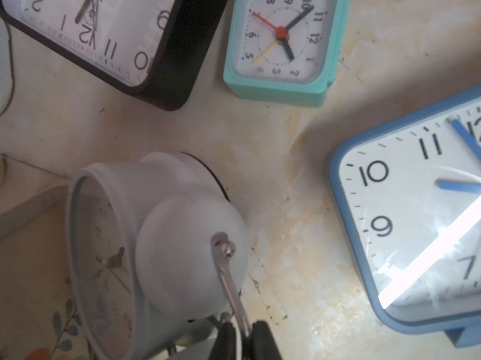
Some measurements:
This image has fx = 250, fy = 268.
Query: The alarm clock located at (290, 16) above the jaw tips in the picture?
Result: Yes.
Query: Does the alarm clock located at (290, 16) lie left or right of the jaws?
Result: Looks like right.
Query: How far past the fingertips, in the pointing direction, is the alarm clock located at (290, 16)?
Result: About 0.103 m.
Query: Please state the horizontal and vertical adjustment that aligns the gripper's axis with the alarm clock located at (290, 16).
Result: It's 0.027 m right and 0.110 m up in the gripper's frame.
